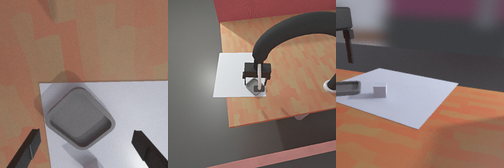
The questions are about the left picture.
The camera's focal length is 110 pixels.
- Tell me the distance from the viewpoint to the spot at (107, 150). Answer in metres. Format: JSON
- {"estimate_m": 0.210}
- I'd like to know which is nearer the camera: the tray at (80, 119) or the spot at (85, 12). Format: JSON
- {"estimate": "spot at (85, 12)"}
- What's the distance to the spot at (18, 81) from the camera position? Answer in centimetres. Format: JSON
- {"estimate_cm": 16.2}
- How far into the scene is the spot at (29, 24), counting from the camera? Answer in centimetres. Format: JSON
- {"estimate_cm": 14.9}
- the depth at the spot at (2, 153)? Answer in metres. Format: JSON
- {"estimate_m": 0.188}
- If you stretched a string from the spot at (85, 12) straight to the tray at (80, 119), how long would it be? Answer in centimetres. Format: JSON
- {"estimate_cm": 16.0}
